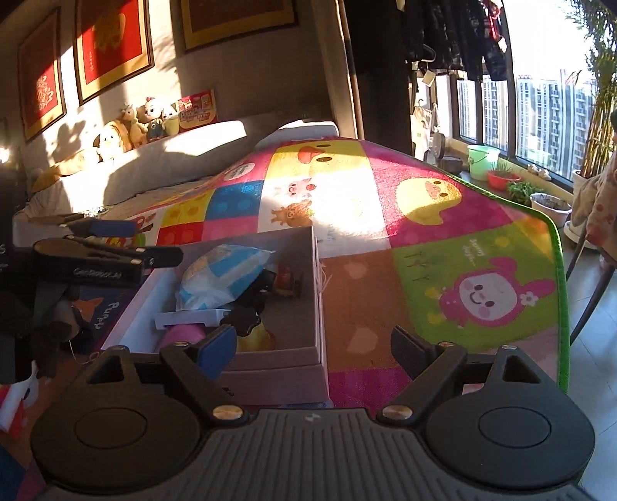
Who's farther from the camera here, the point at 231,162 or the point at 388,48?
a. the point at 388,48
b. the point at 231,162
=> b
Distance of the point at 154,136 from camera < 1 metre?
a. No
b. Yes
=> a
does the point at 497,278 sit further than 0.2 metres away from the lens
a. Yes
b. No
=> a
From the viewpoint of this shot, is the point at 233,143 under 0.76 metres away?
a. No
b. Yes
=> a
